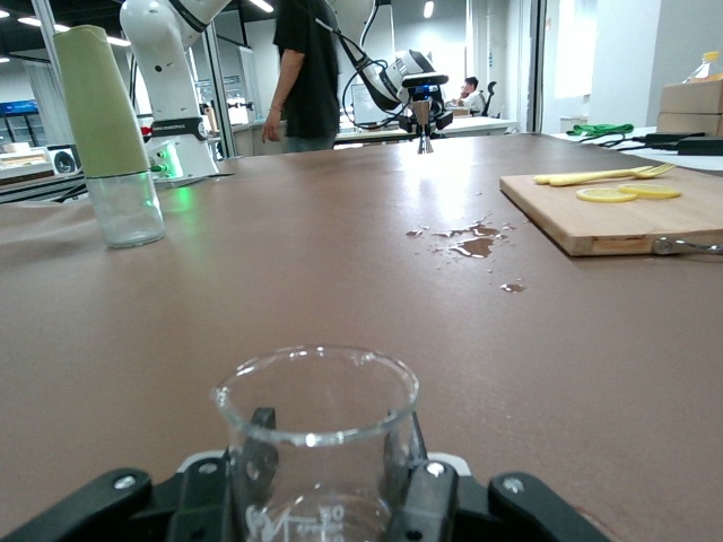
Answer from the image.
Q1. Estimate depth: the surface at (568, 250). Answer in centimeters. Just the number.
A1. 34.8

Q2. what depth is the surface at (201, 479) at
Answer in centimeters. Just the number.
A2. 11.1

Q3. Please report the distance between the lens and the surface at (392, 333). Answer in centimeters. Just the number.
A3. 25.4

